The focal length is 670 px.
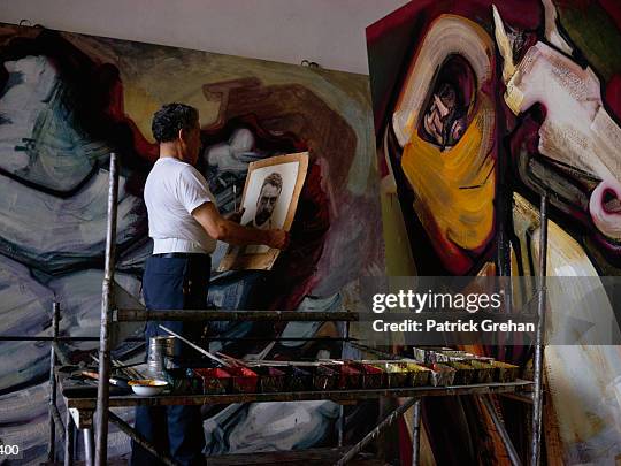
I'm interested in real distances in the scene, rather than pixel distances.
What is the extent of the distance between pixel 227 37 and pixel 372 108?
0.98m

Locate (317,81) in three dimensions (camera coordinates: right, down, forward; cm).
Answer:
(4, -92, 404)

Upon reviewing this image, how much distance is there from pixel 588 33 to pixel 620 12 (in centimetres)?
15

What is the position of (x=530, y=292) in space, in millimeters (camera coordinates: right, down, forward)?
(942, 256, 2883)

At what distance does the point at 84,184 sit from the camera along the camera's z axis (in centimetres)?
345

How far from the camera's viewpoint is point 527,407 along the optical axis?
291 cm

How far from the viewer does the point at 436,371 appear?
229cm

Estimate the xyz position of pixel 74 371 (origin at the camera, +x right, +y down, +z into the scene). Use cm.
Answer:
(-82, 48, 231)

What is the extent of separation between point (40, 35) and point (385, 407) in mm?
2818

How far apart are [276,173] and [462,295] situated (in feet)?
3.62

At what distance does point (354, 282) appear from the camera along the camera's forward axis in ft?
13.4

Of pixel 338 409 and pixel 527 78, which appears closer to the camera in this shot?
pixel 527 78

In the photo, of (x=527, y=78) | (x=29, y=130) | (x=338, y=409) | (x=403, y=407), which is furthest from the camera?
(x=338, y=409)

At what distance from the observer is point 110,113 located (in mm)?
3514

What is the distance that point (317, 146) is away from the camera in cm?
404

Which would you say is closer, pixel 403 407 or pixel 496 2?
pixel 403 407

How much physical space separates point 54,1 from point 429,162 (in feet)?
6.97

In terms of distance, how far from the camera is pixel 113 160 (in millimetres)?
1859

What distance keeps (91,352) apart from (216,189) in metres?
1.11

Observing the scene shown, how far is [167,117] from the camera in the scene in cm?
285

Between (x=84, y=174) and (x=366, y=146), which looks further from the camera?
(x=366, y=146)

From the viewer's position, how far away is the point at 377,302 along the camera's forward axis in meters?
4.14

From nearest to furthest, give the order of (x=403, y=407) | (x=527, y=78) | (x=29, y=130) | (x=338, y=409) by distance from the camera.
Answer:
1. (x=403, y=407)
2. (x=527, y=78)
3. (x=29, y=130)
4. (x=338, y=409)
